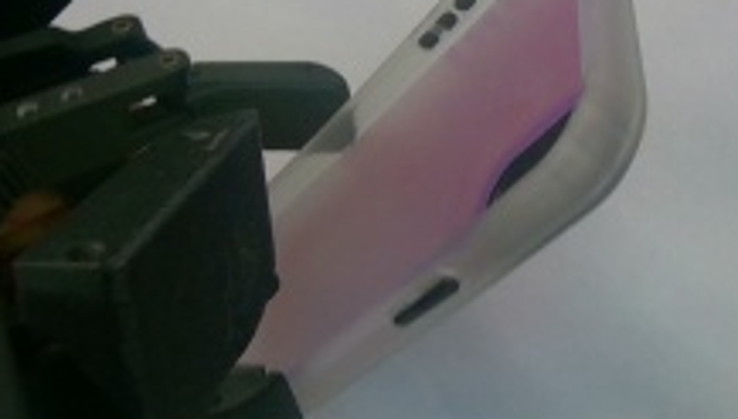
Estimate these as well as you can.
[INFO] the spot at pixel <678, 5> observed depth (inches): 9
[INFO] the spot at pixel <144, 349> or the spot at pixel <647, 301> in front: spot at pixel <144, 349>
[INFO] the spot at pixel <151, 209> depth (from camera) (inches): 3
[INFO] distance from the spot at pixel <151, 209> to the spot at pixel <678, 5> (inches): 9
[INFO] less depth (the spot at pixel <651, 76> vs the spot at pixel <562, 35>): spot at pixel <562, 35>
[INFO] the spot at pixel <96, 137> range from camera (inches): 7
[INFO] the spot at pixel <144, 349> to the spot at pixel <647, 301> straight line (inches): 6
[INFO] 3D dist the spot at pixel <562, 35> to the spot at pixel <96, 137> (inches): 5
